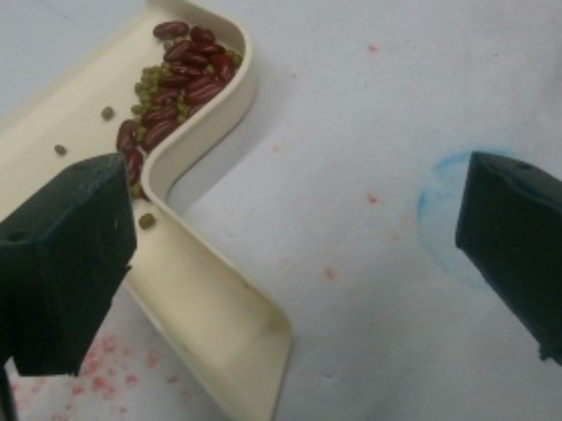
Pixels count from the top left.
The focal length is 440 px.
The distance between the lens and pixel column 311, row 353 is 5in.
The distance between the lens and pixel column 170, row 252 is 6in.
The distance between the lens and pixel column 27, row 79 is 9in.
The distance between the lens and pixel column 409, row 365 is 5in.
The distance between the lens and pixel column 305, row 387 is 5in.
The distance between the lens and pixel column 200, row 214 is 6in.
